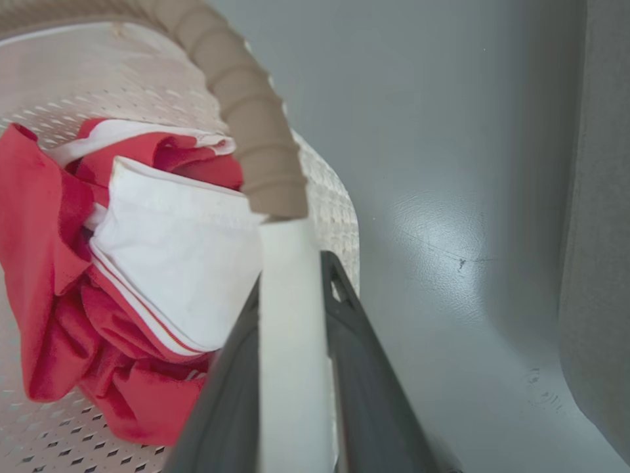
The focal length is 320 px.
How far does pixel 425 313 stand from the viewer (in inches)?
14.68

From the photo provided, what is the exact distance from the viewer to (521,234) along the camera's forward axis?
34.9 centimetres

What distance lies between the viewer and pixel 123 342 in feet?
0.521

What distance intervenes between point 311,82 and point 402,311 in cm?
28.3

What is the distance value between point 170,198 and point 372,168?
27.2 centimetres

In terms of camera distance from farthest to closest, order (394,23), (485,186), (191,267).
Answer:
(485,186), (394,23), (191,267)

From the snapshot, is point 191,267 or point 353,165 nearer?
point 191,267

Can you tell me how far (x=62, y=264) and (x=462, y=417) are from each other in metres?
0.409

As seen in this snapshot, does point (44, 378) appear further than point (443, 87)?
No

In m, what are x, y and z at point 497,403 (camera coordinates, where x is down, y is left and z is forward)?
(0.182, -0.199, 0.361)

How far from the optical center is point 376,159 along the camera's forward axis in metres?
0.372

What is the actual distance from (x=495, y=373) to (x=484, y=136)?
0.836 feet

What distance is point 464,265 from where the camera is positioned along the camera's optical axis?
0.363 metres

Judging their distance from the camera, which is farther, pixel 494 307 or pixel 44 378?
pixel 494 307

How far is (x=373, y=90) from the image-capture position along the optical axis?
35.6cm

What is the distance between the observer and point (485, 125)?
0.346 meters

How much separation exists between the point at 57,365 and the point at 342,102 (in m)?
0.349

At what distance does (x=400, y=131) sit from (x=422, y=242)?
0.126 metres

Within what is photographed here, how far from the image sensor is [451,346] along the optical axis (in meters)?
0.369

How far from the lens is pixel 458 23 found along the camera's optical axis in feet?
0.990

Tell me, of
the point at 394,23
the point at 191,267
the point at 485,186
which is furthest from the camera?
the point at 485,186

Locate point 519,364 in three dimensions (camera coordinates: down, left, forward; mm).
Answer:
(136, -218, 355)

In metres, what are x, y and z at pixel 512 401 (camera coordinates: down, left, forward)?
(0.177, -0.213, 0.357)
